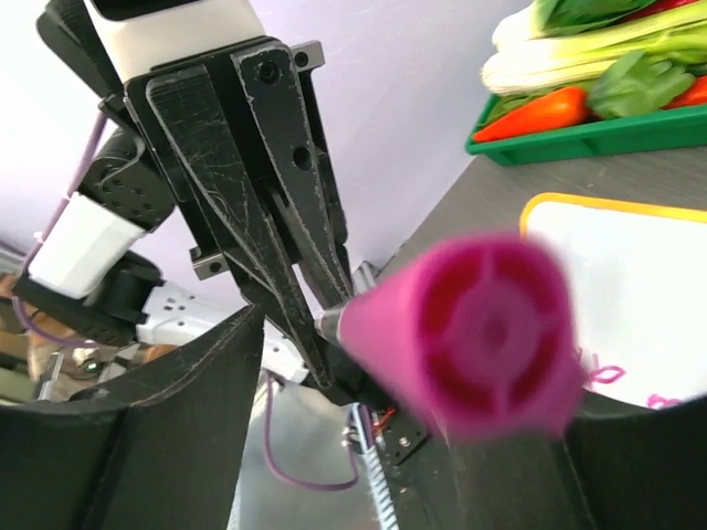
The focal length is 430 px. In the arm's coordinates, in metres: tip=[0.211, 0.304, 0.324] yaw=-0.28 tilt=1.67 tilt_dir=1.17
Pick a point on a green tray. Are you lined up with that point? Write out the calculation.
Green tray: pixel (678, 127)
Where the gripper would land if lowered vertically: right of the image
Offset right in the image: about 0.151 m, after correcting for the viewing angle (in raw pixels, the point is left of the landing spot)
Offset up in the image: about 0.267 m
Image right, in the arm's axes = (cos(yaw), sin(yaw)) = (cos(-0.28), sin(-0.28)) = (0.961, -0.276)
Image up, in the arm's axes = (-sin(yaw), cos(yaw)) = (0.276, 0.961)
Move = offset right * image right + offset up * image up = 0.151 * (0.961, -0.276) + 0.267 * (0.276, 0.961) = (0.219, 0.215) m
Target = tip + move = (0.211, 0.304) + (0.219, 0.215) = (0.430, 0.519) m
Length of the move = sqrt(0.219^2 + 0.215^2) = 0.307 m
Lined up (within 0.02 m)? 0.307 >= 0.02, so no
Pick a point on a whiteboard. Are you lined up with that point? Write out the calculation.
Whiteboard: pixel (632, 258)
Where the gripper would land if lowered vertically: right of the image
Offset right in the image: about 0.068 m, after correcting for the viewing angle (in raw pixels, the point is left of the landing spot)
Offset up in the image: about 0.081 m
Image right, in the arm's axes = (cos(yaw), sin(yaw)) = (cos(-0.28), sin(-0.28)) = (0.961, -0.276)
Image up, in the arm's axes = (-sin(yaw), cos(yaw)) = (0.276, 0.961)
Move = offset right * image right + offset up * image up = 0.068 * (0.961, -0.276) + 0.081 * (0.276, 0.961) = (0.088, 0.059) m
Target = tip + move = (0.211, 0.304) + (0.088, 0.059) = (0.299, 0.363) m
Length of the move = sqrt(0.088^2 + 0.059^2) = 0.106 m
Lined up (within 0.02 m)? 0.106 >= 0.02, so no
